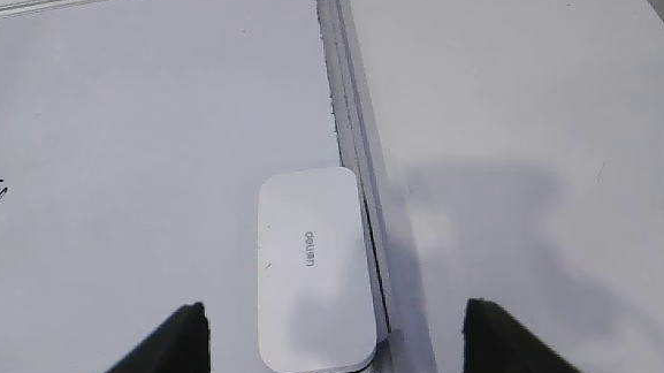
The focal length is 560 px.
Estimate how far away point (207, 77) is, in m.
0.444
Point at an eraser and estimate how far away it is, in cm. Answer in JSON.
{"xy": [314, 272], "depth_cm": 29.2}
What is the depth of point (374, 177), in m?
0.365
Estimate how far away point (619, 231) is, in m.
0.326
